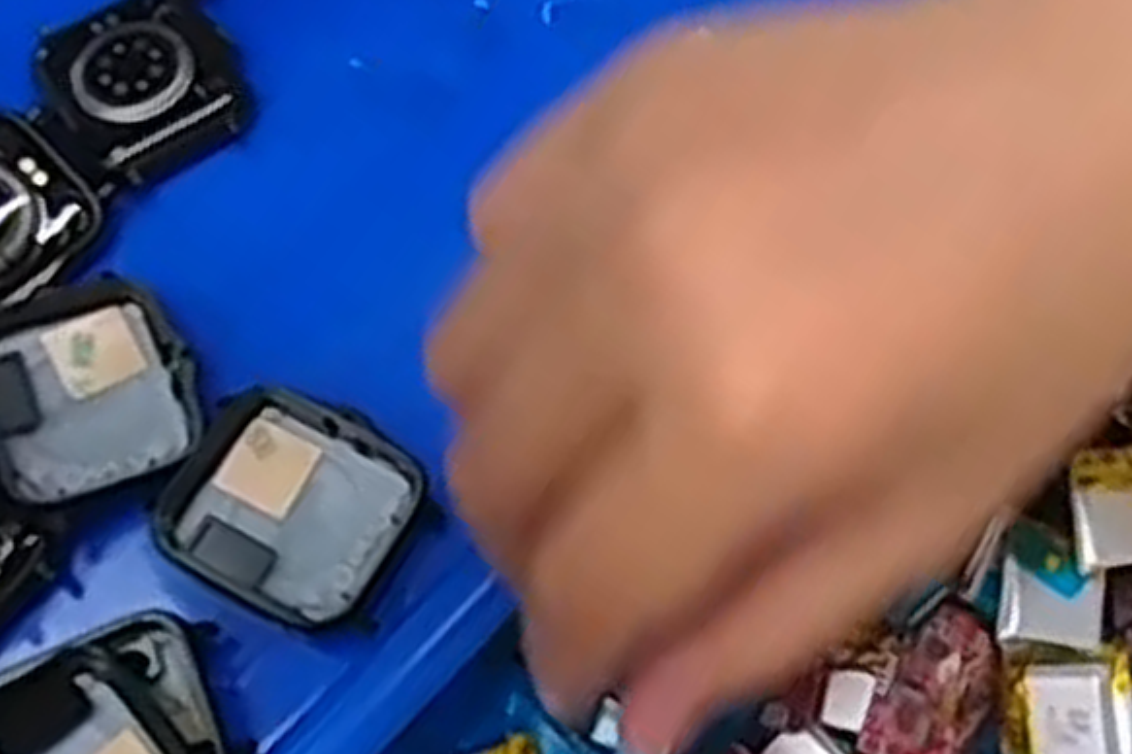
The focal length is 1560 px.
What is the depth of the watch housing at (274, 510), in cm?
28.6
